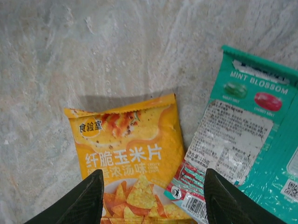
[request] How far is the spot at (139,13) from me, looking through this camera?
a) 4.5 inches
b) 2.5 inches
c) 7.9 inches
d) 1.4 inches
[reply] c
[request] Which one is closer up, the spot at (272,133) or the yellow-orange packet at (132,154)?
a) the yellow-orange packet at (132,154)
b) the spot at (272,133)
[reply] b
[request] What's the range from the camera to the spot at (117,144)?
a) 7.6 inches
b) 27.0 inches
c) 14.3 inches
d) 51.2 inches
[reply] a
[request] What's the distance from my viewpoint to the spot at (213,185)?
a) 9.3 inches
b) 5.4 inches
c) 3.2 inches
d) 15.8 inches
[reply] c
